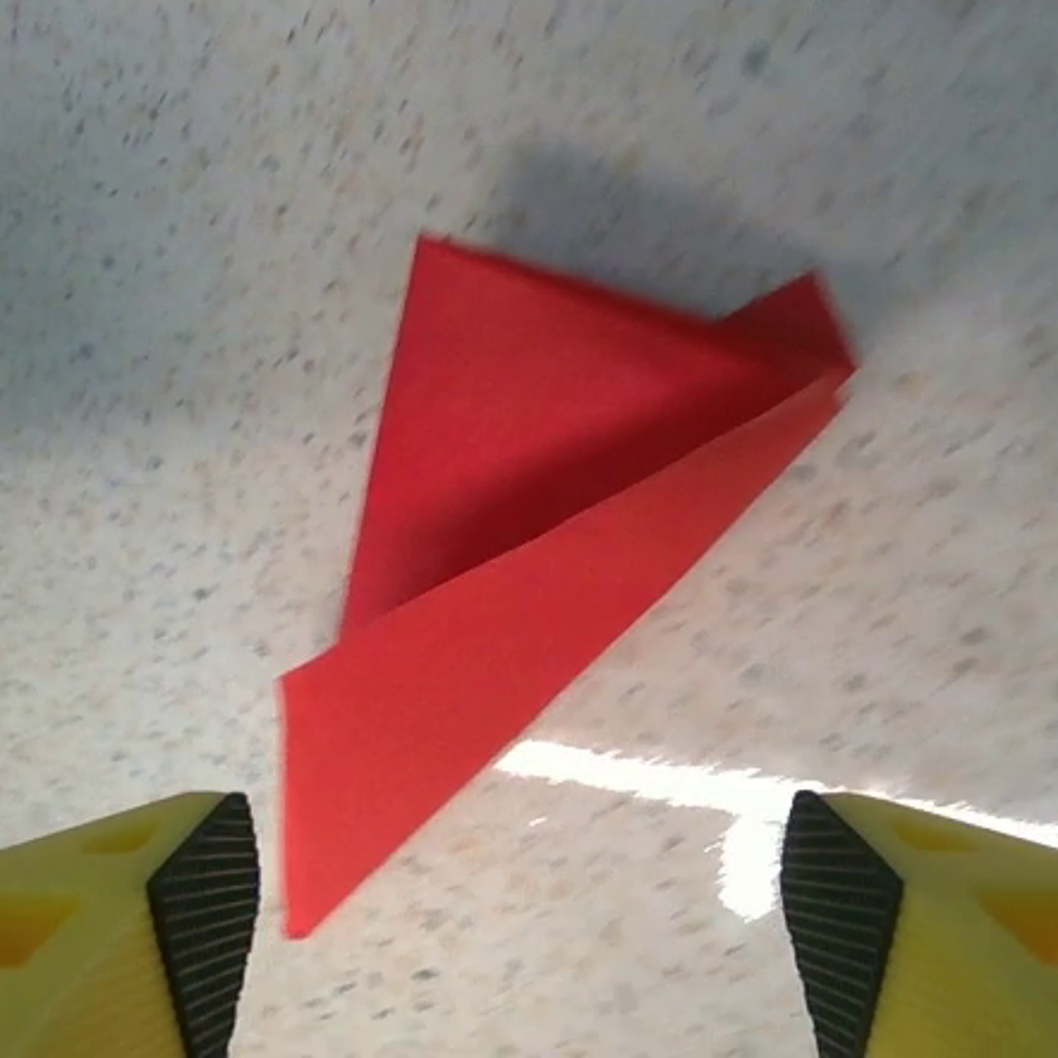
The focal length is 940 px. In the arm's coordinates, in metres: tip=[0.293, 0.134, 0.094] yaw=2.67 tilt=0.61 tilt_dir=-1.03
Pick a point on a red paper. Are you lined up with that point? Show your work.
Red paper: pixel (580, 434)
Where the gripper would land if it went straight down: (768, 620)
Gap right in the picture ≈ -0.032 m
Gap up in the picture ≈ 0.033 m
Picture right, in the arm's axes = (cos(yaw), sin(yaw)) = (cos(2.67), sin(2.67)) = (-0.891, 0.454)
Picture up, in the arm's axes = (-sin(yaw), cos(yaw)) = (-0.454, -0.891)
Move = gap right × picture right + gap up × picture up = -0.032 × (-0.891, 0.454) + 0.033 × (-0.454, -0.891) = (0.014, -0.044) m
New position = tip + move = (0.293, 0.134) + (0.014, -0.044) = (0.307, 0.090) m
Length of the move = √(0.014² + (-0.044)²) = 0.046 m
Lined up (within 0.02 m)? 0.046 ≥ 0.02, so no
